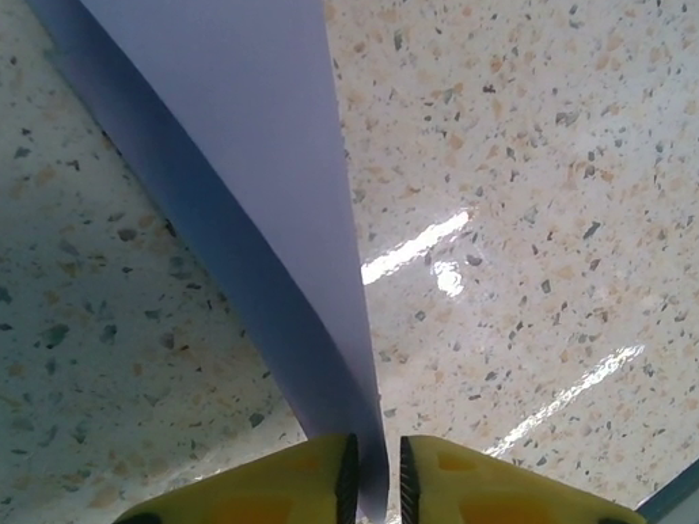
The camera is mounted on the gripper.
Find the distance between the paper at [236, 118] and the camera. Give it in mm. Approximately 86 mm.
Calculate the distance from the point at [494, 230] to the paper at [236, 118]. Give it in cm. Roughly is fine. They're about 6 cm apart.
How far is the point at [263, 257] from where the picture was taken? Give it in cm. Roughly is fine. 9 cm, roughly.
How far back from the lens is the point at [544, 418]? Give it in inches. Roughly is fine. Somewhere near 5 in.
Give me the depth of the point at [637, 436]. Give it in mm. Roughly 153 mm.
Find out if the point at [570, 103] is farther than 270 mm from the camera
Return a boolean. false
